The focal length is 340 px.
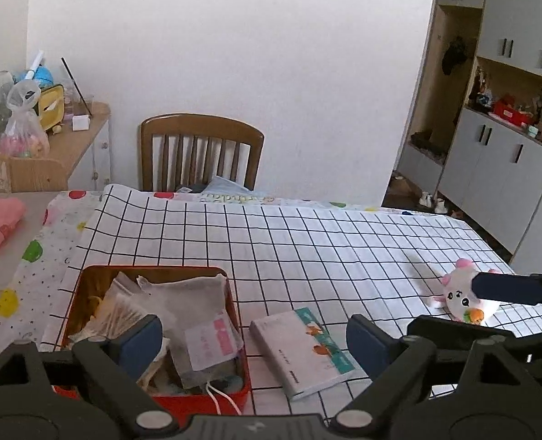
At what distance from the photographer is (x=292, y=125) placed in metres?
1.367

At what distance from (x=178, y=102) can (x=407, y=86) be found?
1.001 metres

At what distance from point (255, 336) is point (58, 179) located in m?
0.552

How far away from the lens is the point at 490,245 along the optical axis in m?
2.273

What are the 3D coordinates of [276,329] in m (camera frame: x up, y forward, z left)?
(-0.132, 0.398, -0.007)

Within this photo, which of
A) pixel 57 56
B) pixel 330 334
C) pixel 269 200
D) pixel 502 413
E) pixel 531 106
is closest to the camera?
pixel 502 413

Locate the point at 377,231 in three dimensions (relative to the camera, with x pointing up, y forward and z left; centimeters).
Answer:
(-2.4, 70.4, -22.7)

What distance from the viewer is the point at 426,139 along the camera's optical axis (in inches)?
119.63

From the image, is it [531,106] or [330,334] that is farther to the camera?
[531,106]

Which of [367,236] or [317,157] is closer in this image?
[367,236]

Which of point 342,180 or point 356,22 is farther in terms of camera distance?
point 342,180

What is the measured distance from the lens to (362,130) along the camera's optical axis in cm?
145.7

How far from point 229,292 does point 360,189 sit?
4.397 ft

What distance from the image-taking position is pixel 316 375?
346 mm

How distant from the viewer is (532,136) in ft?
6.010

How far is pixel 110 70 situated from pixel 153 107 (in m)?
0.224

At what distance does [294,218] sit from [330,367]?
37.2 cm

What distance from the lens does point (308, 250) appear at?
1.969 feet

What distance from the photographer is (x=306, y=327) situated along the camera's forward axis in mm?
408

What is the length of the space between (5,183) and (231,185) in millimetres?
787

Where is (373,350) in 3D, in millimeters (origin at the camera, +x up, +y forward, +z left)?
(-50, 121, -40)

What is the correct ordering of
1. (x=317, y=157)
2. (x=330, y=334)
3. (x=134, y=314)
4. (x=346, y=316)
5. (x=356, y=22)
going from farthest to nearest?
(x=317, y=157), (x=356, y=22), (x=346, y=316), (x=330, y=334), (x=134, y=314)

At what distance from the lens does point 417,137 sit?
121.21 inches
